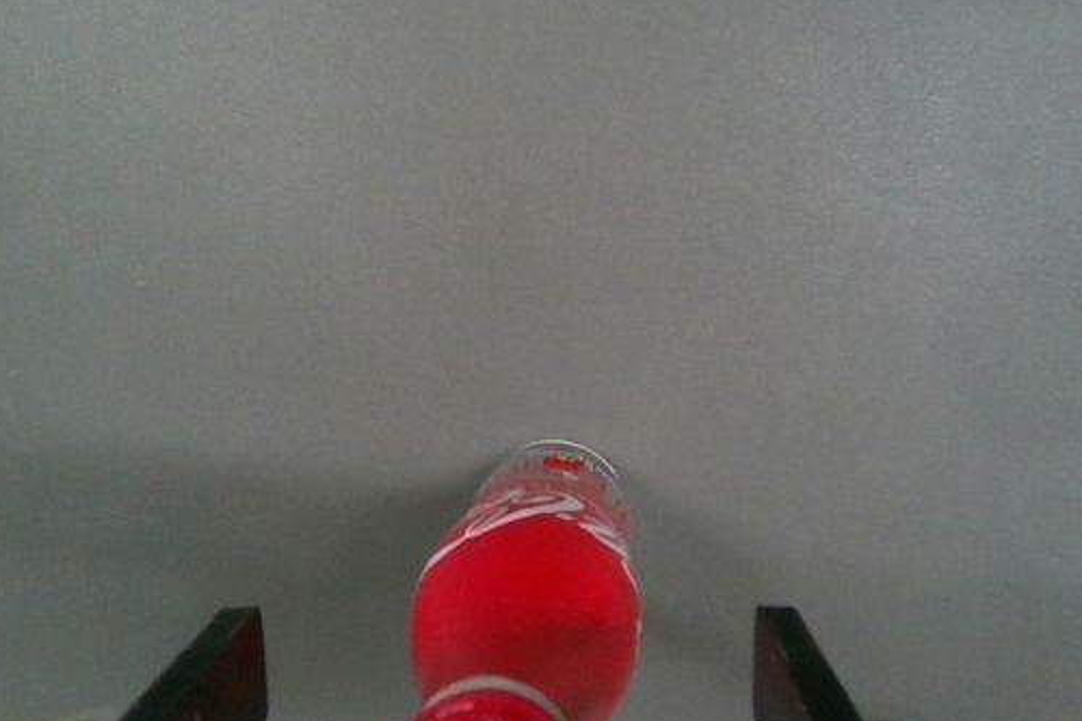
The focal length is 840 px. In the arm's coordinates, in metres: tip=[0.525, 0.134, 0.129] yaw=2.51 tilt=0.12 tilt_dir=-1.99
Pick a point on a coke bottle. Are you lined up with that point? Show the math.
Coke bottle: at (526, 600)
Going straight down, the gripper lands at: (501, 622)
Gap right in the image ~ 0.004 m
Gap up in the image ~ 0.000 m
Image right, in the arm's axes = (cos(yaw), sin(yaw)) = (cos(2.51), sin(2.51)) = (-0.807, 0.590)
Image up, in the arm's axes = (-sin(yaw), cos(yaw)) = (-0.590, -0.807)
Move = gap right * image right + gap up * image up = 0.004 * (-0.807, 0.590) + 0.000 * (-0.590, -0.807) = (-0.003, 0.002) m
Target = tip + move = (0.525, 0.134) + (-0.003, 0.002) = (0.522, 0.136) m
Length of the move = sqrt((-0.003)**2 + 0.002**2) = 0.004 m
Lined up (within 0.02 m)? 0.004 < 0.02, so yes
